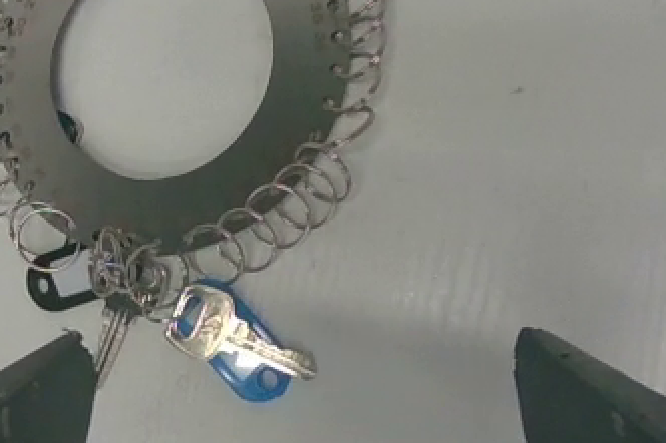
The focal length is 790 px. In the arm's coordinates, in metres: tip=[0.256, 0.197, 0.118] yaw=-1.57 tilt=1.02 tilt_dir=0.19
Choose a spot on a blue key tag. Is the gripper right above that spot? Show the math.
Blue key tag: pixel (249, 375)
Going straight down, the gripper lands at: (406, 345)
Error right in the image ≈ -0.053 m
Error up in the image ≈ -0.010 m
Image right, in the arm's axes = (cos(yaw), sin(yaw)) = (cos(-1.57), sin(-1.57)) = (0.001, -1.000)
Image up, in the arm's axes = (-sin(yaw), cos(yaw)) = (1.000, 0.001)
Move = error right · image right + error up · image up = -0.053 · (0.001, -1.000) + (-0.010) · (1.000, 0.001) = (-0.010, 0.053) m
Goal = tip + move = (0.256, 0.197) + (-0.010, 0.053) = (0.246, 0.250) m
Distance to move = √((-0.010)² + 0.053²) = 0.054 m
Lined up (within 0.02 m)? 0.054 ≥ 0.02, so no
